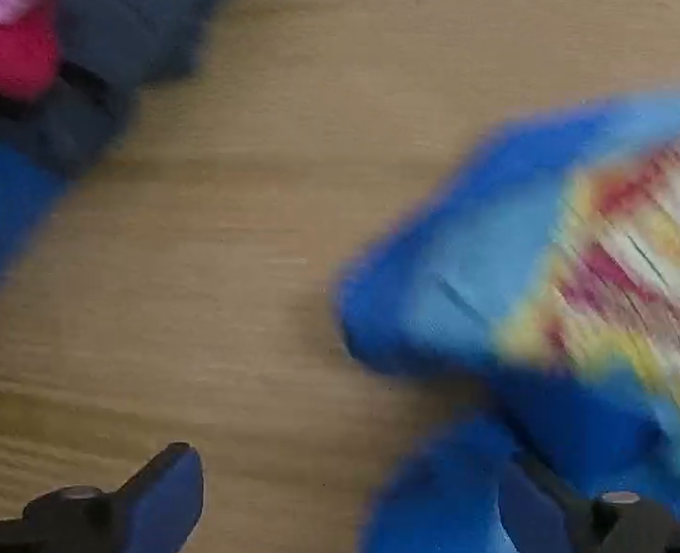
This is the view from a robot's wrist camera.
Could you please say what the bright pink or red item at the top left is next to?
Dark grey fabric-like material

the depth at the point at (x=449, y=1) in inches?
Looks like 15.0 in.

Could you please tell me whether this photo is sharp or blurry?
The photo is blurry, especially around the items on the right.

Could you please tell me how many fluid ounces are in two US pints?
32 US fluid ounces

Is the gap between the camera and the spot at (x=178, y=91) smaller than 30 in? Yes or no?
Yes.

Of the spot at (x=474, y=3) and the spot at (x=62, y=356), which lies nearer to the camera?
The closer one is the spot at (x=62, y=356).

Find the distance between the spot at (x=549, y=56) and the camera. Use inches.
Close to 13.1 in.

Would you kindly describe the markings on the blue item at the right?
A multicolored print in yellow, red, pink and white

